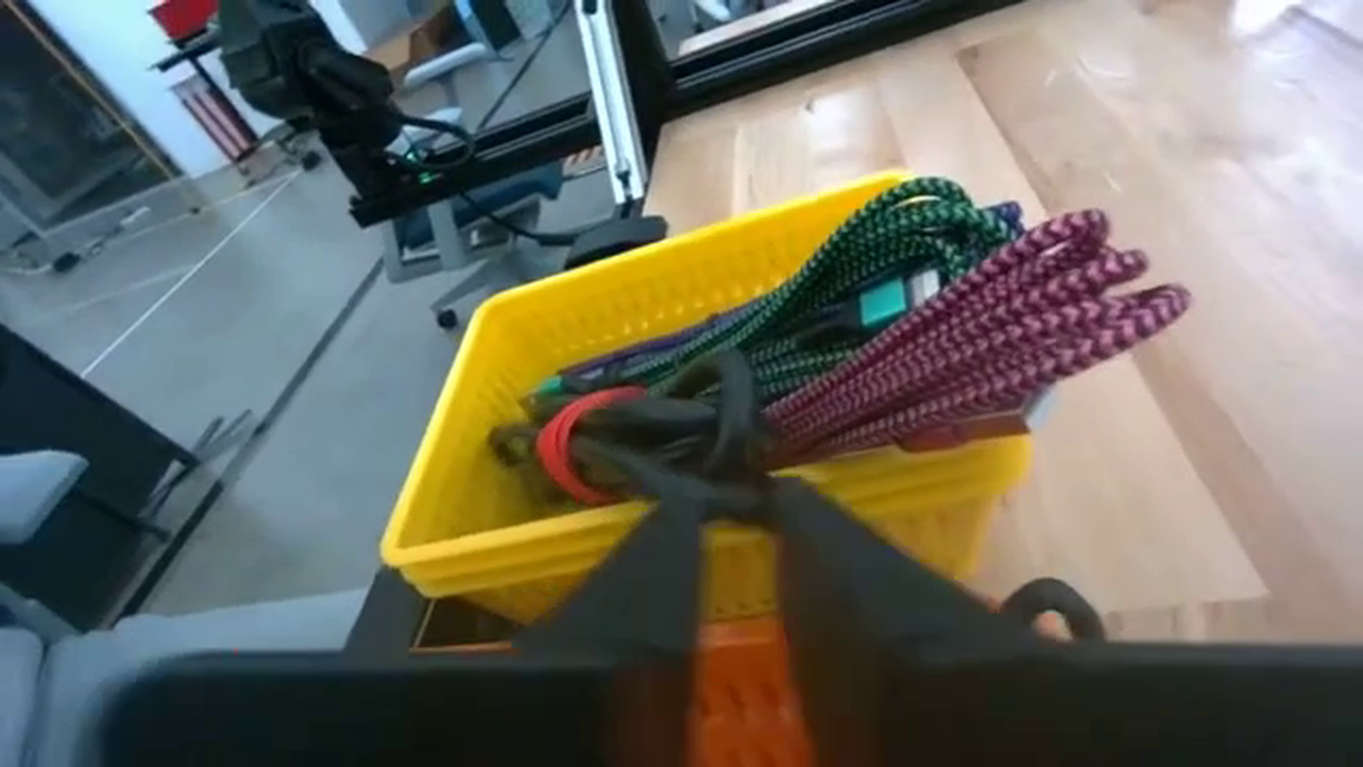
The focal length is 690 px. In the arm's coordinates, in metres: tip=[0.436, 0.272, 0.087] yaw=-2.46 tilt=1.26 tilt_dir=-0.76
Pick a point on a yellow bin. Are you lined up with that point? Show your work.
Yellow bin: pixel (639, 288)
Where the gripper would land if lowered straight down: (865, 745)
Error right in the picture ≈ -0.034 m
Error up in the picture ≈ 0.123 m
Picture right, in the arm's axes = (cos(yaw), sin(yaw)) = (cos(-2.46), sin(-2.46)) = (-0.777, -0.630)
Picture up, in the arm's axes = (-sin(yaw), cos(yaw)) = (0.630, -0.777)
Move = error right × picture right + error up × picture up = -0.034 × (-0.777, -0.630) + 0.123 × (0.630, -0.777) = (0.104, -0.074) m
Goal = tip + move = (0.436, 0.272) + (0.104, -0.074) = (0.540, 0.198) m
Length of the move = √(0.104² + (-0.074)²) = 0.128 m
Lined up (within 0.02 m)? 0.128 ≥ 0.02, so no
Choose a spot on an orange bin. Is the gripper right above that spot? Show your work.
Orange bin: pixel (729, 661)
Where the gripper would land if lowered straight down: (865, 745)
Error right in the picture ≈ -0.012 m
Error up in the picture ≈ -0.010 m (as if seen from straight overhead; perspective puts the point's pixel above the landing spot)
Picture right, in the arm's axes = (cos(yaw), sin(yaw)) = (cos(-2.46), sin(-2.46)) = (-0.777, -0.630)
Picture up, in the arm's axes = (-sin(yaw), cos(yaw)) = (0.630, -0.777)
Move = error right × picture right + error up × picture up = -0.012 × (-0.777, -0.630) + (-0.010) × (0.630, -0.777) = (0.003, 0.015) m
Goal = tip + move = (0.436, 0.272) + (0.003, 0.015) = (0.439, 0.287) m
Length of the move = √(0.003² + 0.015²) = 0.015 m
Lined up (within 0.02 m)? 0.015 < 0.02, so yes
